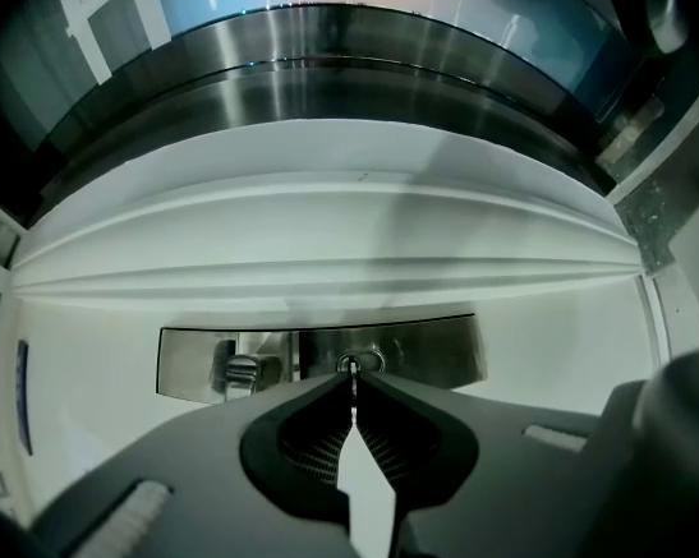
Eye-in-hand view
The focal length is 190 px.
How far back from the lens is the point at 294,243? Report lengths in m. 0.157 m
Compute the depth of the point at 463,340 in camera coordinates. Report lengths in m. 0.167 m
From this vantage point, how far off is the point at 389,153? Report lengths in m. 0.218 m
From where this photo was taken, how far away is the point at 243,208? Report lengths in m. 0.158 m
